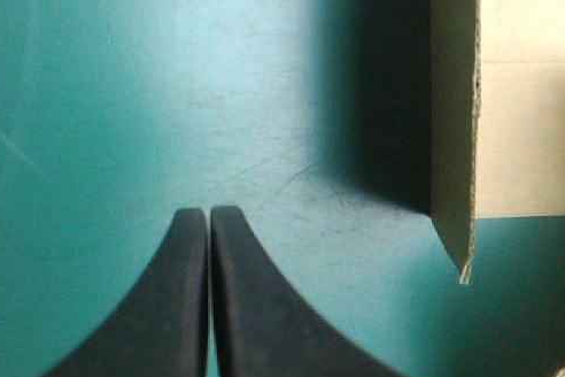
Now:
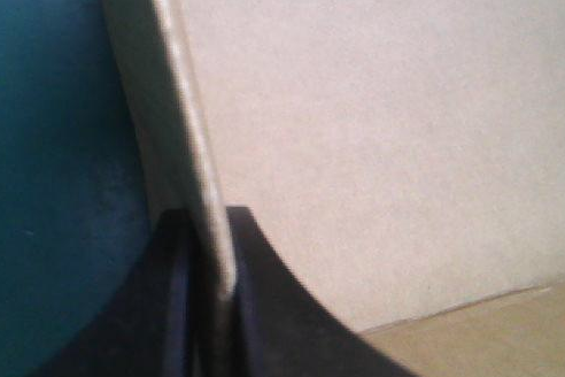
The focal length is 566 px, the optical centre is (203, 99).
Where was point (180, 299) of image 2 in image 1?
on the gripper
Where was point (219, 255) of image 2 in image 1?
moved
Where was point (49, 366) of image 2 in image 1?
on the gripper
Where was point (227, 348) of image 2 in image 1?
on the gripper
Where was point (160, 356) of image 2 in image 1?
on the gripper
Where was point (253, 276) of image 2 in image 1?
on the gripper
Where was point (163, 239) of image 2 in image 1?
on the gripper
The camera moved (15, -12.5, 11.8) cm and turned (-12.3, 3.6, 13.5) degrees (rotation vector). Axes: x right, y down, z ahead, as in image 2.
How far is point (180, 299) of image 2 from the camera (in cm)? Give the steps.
Same point in image 1: it moves with the camera, so can't triangulate
Depth by eye ~ 8.1 cm
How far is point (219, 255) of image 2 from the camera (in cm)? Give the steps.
Same point in image 1: it moved, so can't triangulate
Depth by eye ~ 9.0 cm
